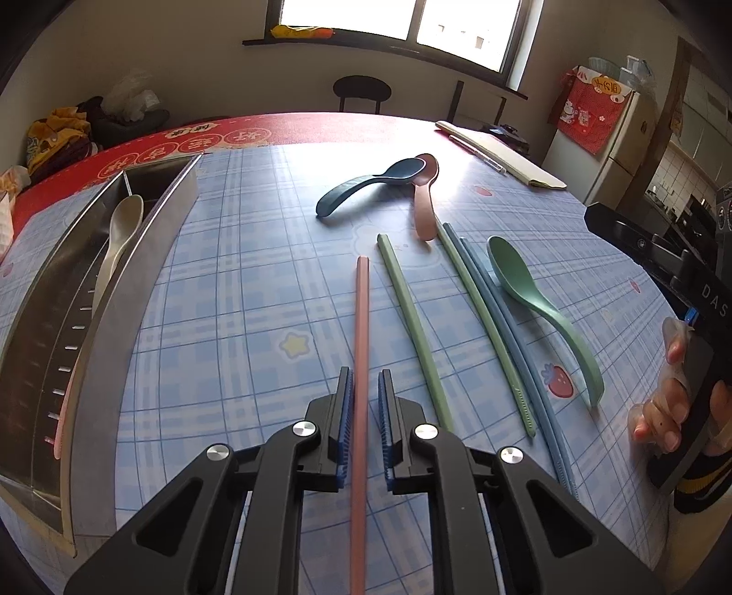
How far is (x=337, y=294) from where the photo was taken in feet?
0.54

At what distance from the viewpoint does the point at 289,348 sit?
0.14 metres

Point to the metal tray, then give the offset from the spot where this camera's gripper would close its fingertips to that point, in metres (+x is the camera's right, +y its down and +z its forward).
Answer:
(137, 256), offset (-0.124, -0.061, -0.015)

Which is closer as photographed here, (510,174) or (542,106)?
(510,174)

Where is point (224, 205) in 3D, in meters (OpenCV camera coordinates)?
(-0.120, -0.085, 0.210)

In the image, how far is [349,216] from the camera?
0.721 ft

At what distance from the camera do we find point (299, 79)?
0.87 metres

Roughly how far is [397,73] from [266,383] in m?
1.40

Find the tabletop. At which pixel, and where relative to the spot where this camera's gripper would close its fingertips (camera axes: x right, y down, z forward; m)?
[228, 284], offset (-0.082, -0.047, 0.027)

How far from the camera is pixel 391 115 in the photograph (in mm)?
1138

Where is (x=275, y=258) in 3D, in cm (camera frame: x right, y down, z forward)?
(-5.8, -3.0, 17.7)

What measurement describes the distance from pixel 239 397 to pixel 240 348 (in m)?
0.03

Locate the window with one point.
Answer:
(411,18)

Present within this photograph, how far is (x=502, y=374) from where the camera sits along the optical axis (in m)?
0.15

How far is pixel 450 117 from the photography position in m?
1.21

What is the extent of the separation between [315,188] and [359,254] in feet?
0.32

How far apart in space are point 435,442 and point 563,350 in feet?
0.51

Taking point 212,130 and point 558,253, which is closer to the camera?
point 558,253

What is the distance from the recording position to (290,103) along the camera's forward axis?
938mm

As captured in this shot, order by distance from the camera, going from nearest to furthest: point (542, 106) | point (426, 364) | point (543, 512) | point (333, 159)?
point (543, 512) < point (426, 364) < point (333, 159) < point (542, 106)
